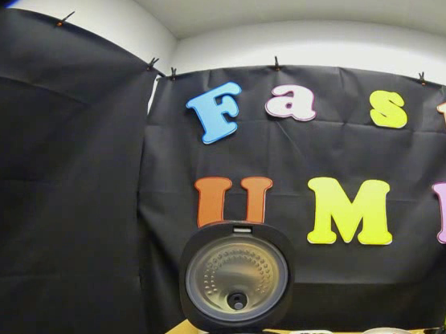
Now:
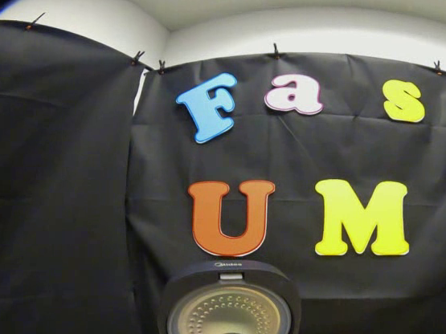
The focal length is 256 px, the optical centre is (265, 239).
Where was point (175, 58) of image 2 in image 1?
[184, 65]
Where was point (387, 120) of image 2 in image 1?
[373, 126]
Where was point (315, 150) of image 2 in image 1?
[308, 152]
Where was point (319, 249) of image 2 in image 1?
[311, 238]
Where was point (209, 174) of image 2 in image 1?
[214, 171]
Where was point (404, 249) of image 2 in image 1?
[388, 239]
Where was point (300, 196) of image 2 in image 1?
[295, 191]
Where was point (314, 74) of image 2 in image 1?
[309, 85]
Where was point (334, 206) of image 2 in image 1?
[324, 201]
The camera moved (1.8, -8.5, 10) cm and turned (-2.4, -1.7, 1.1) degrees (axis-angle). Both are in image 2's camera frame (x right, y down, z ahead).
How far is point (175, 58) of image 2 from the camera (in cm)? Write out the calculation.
Same point in image 1: (184, 65)
Lens distortion: too large to triangulate
Depth ≈ 92.1 cm
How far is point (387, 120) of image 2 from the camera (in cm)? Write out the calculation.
Same point in image 1: (373, 126)
Lens distortion: too large to triangulate
Depth ≈ 78.7 cm
